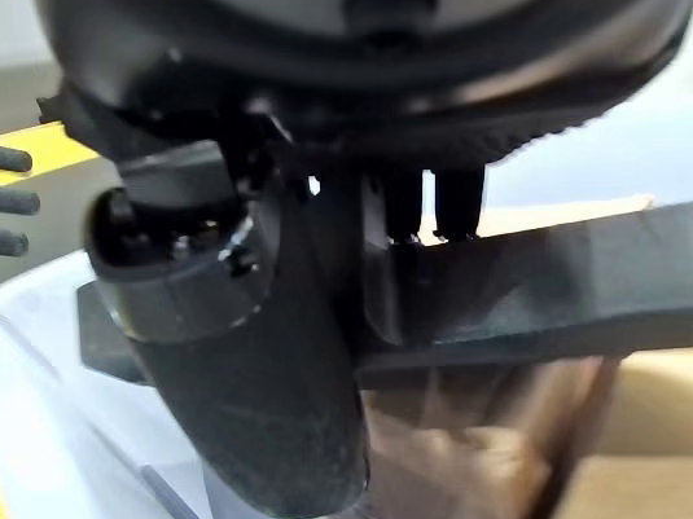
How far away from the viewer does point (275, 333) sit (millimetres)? 64 mm.
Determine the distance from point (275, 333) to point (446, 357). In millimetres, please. 46 mm.
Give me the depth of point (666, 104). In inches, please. 10.9 in.
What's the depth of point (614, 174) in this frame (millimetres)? 303 mm.
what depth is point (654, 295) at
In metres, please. 0.084 m.
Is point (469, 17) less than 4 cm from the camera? No.
